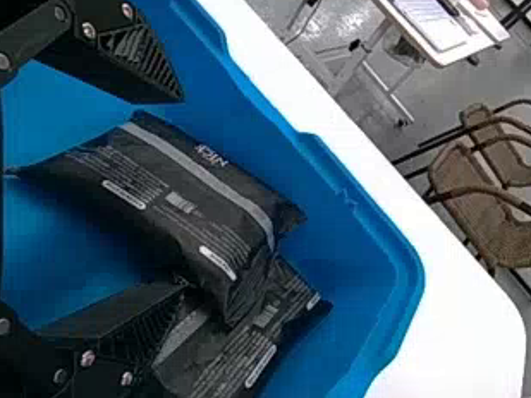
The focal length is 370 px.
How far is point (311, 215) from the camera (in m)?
0.24
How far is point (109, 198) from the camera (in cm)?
18.8
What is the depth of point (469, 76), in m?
3.65
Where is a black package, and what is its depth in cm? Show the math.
Location: (150, 180)
Edge pixels: (89, 142), (266, 269)
Size in pixels = sqrt((266 - 89)^2 + (269 - 142)^2) = 218 px
Physical size ≈ 11.9 cm
Distance from the camera = focal length * physical size / size in pixels = 370 * 11.9 / 218 = 20.2 cm
